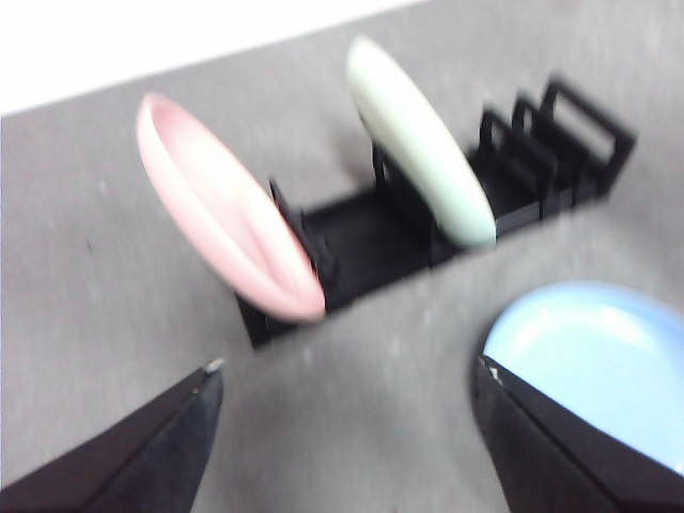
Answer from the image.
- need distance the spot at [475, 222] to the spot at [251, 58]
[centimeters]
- Just about 48.8 cm.
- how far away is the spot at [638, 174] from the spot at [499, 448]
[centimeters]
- Best guess: 54.0 cm.
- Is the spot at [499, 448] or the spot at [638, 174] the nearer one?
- Looks like the spot at [499, 448].
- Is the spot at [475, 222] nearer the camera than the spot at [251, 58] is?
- Yes.
